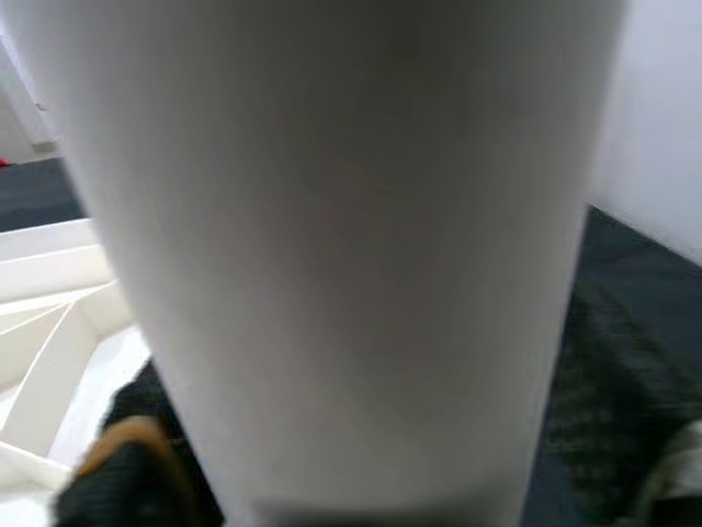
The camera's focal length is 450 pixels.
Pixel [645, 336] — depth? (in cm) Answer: 6.5 cm
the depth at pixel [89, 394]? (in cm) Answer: 25.6 cm
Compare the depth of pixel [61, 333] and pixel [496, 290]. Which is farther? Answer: pixel [61, 333]
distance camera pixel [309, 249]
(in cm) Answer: 4.3 cm
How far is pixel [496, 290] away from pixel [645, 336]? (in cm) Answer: 3.3 cm
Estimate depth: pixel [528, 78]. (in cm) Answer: 3.8 cm
